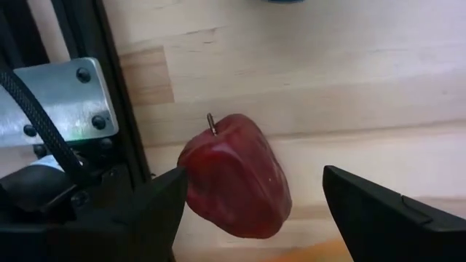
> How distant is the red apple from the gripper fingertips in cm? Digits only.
2.3
